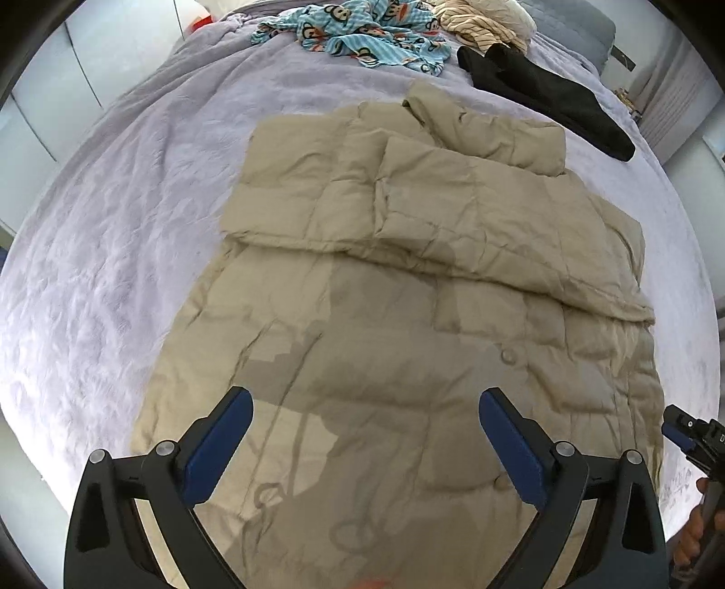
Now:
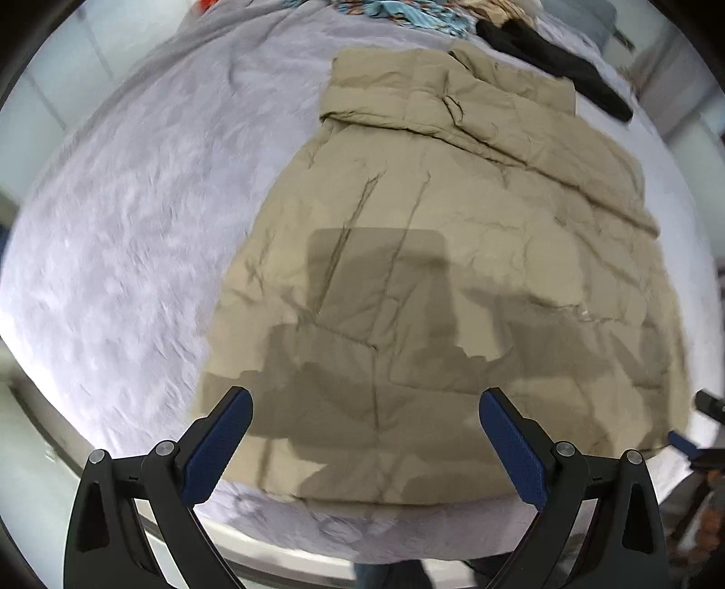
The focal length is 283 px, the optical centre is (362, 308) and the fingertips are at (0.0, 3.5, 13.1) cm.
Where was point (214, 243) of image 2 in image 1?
[129, 386]
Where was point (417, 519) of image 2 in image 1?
out of view
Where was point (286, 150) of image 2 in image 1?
[188, 278]
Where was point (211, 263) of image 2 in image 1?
[128, 409]
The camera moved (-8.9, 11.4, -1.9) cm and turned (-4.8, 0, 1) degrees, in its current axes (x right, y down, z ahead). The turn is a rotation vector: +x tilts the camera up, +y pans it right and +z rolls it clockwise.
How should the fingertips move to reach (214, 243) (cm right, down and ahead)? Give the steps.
In image 1: (129, 386)
Lens distortion: too large to triangulate
Estimated depth ≈ 21.0 cm
Right of the camera ≈ -12.5 cm
Down from the camera ≈ -5.4 cm
Offset = (right, down, depth) − fingertips = (-12.5, -5.4, 21.0) − (0.0, 3.5, 13.1) = (-12.5, -8.9, 7.9) cm
Between the fingers? no
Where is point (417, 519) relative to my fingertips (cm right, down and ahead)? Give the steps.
In image 1: out of view, so can't triangulate
Estimated depth ≈ 14.2 cm
Right of the camera ≈ 3.5 cm
Down from the camera ≈ 13.7 cm
Offset = (right, down, depth) − fingertips = (3.5, 13.7, 14.2) − (0.0, 3.5, 13.1) = (3.5, 10.2, 1.1) cm
Between the fingers? no
